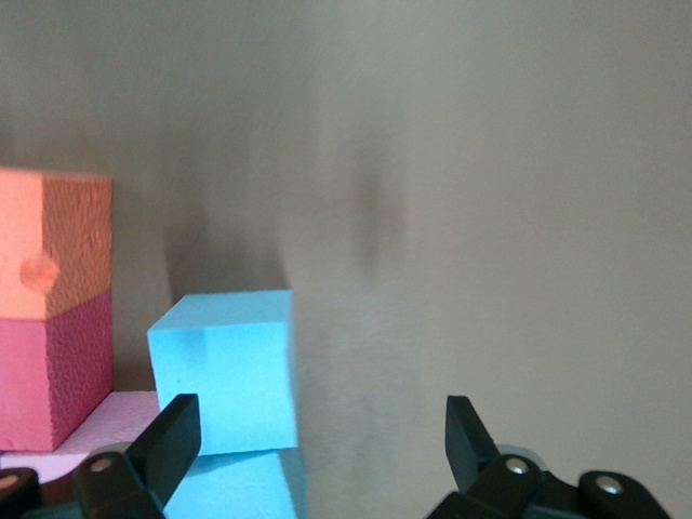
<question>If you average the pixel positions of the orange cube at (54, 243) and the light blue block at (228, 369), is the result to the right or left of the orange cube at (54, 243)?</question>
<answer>right</answer>
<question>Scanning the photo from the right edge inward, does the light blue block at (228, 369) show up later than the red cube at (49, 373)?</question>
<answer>no</answer>
